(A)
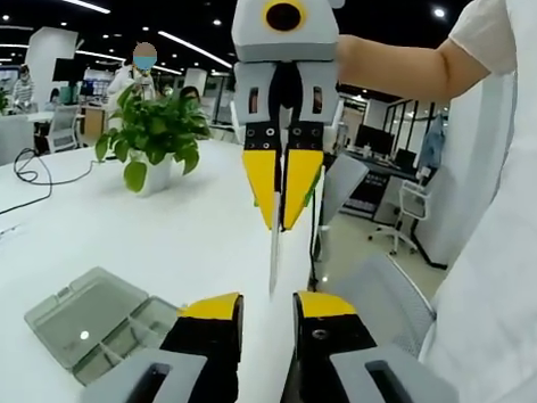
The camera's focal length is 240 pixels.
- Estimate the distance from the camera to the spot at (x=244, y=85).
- It's 16.4 centimetres away.
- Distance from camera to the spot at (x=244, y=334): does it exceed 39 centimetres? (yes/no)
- No.
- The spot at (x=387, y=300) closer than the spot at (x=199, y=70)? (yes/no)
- Yes.
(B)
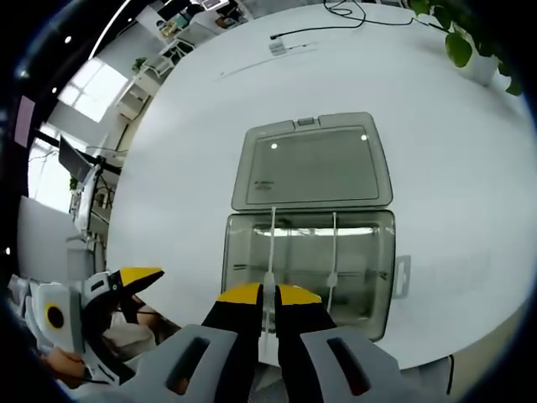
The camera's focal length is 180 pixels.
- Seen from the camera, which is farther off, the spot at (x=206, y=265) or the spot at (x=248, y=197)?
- The more distant is the spot at (x=206, y=265).
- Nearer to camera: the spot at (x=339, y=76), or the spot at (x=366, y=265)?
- The spot at (x=366, y=265) is closer to the camera.
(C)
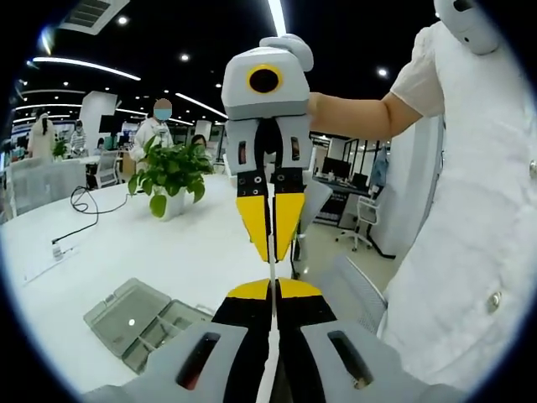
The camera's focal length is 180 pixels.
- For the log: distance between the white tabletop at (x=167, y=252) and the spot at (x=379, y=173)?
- Roughly 285.9 centimetres.
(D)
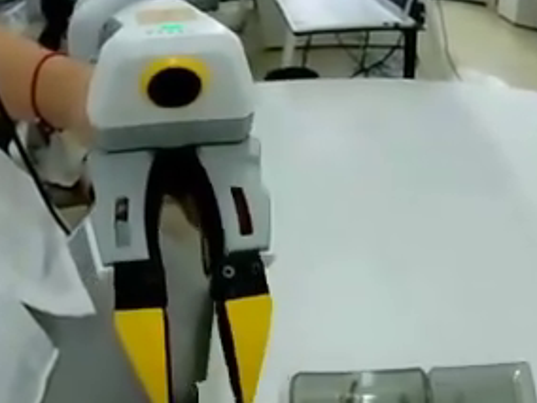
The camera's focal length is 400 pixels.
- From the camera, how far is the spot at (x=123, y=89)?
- Roughly 15.5 centimetres from the viewpoint.
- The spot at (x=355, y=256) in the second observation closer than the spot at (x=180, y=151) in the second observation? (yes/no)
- Yes.
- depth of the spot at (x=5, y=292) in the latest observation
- Estimated at 19.9 centimetres.
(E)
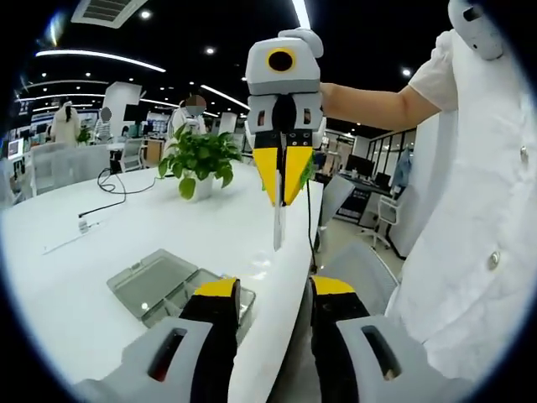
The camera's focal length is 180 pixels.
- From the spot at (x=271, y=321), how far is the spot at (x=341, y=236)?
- 226.5 centimetres
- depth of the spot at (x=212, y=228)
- 53.4 centimetres from the camera.
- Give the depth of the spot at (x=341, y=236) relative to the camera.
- The spot at (x=341, y=236) sits about 229.7 centimetres away.
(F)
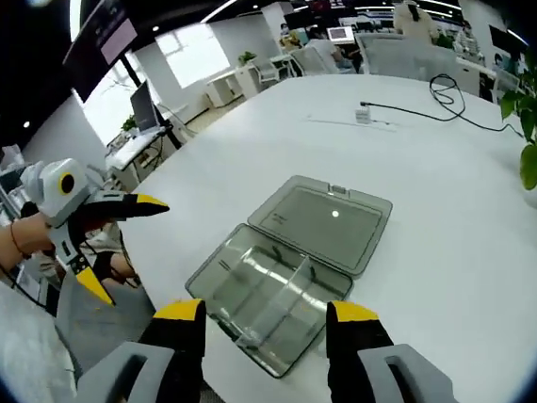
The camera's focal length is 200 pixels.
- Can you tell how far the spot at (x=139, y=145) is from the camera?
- About 73.5 centimetres from the camera.
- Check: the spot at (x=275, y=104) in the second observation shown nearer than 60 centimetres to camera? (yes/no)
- Yes.
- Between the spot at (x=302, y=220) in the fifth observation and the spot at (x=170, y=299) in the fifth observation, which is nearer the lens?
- That would be the spot at (x=170, y=299) in the fifth observation.
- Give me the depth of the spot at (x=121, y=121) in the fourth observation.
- Roughly 17.0 centimetres from the viewpoint.
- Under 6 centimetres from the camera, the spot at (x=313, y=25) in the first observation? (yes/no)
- No.
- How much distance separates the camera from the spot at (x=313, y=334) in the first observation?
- It's roughly 7.6 centimetres from the lens.
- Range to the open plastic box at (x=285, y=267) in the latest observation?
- 24.5 centimetres, roughly.
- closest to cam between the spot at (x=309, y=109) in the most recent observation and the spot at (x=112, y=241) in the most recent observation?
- That's the spot at (x=309, y=109) in the most recent observation.
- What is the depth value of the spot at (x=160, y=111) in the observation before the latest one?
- Somewhere near 444.1 centimetres.
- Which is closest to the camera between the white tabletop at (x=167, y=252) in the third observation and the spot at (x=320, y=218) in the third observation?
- the white tabletop at (x=167, y=252) in the third observation
